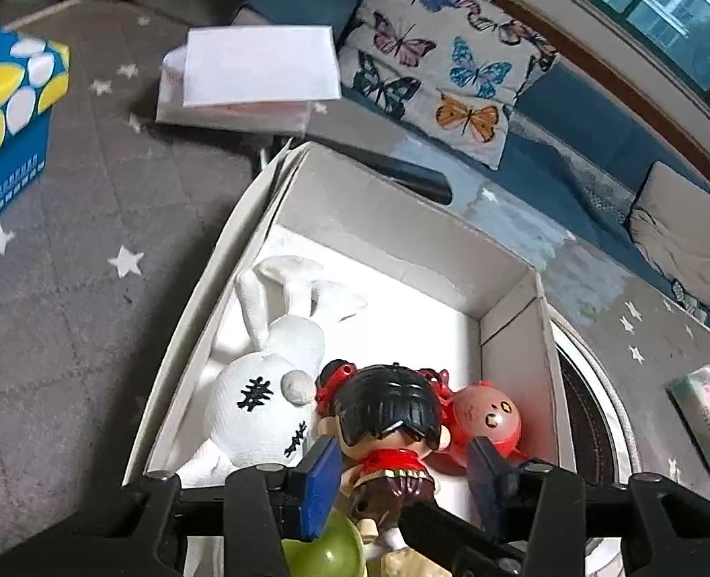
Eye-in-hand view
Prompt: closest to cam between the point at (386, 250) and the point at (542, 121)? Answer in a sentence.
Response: Pretty sure it's the point at (386, 250).

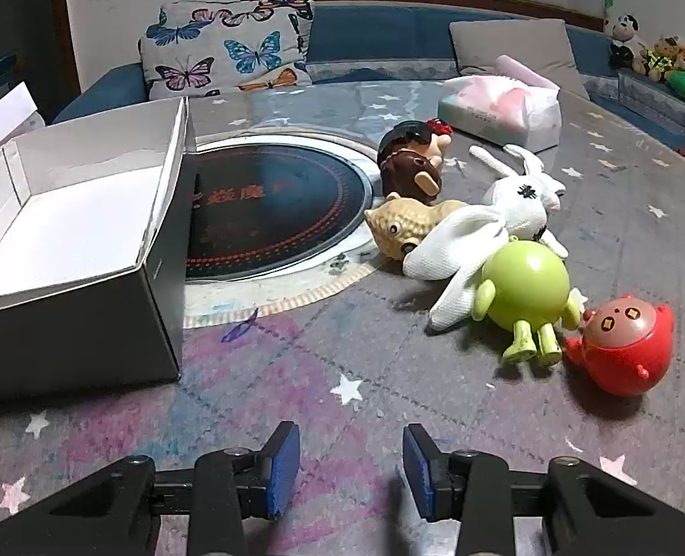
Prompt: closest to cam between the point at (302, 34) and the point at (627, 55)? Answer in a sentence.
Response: Pretty sure it's the point at (302, 34).

